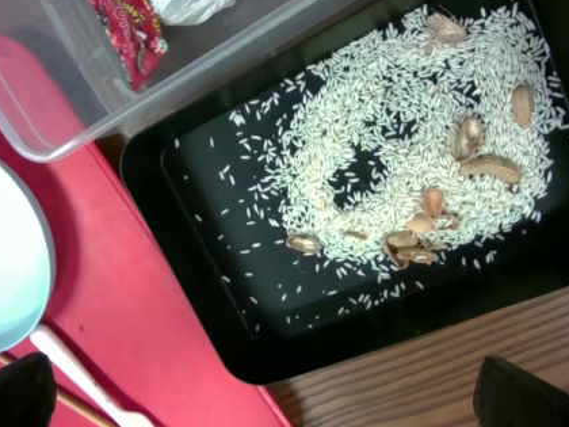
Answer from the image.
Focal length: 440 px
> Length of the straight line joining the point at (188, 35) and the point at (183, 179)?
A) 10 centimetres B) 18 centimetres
A
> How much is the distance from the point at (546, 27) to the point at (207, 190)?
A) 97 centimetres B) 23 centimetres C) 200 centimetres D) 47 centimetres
B
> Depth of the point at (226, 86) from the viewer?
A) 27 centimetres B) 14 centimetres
A
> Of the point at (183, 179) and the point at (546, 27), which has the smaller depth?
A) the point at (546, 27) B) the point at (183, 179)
A
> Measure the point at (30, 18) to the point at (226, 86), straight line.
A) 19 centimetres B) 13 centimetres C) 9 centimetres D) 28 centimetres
B
